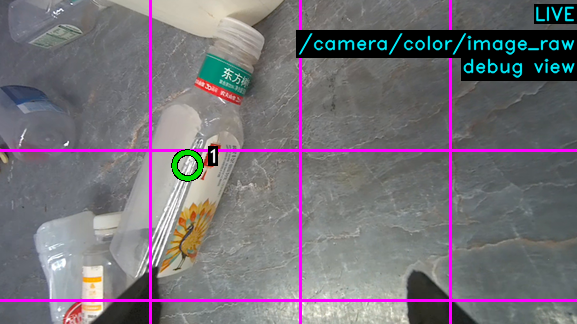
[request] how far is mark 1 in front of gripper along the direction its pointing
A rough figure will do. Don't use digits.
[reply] Twelve centimetres.
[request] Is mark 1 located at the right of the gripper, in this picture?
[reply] No.
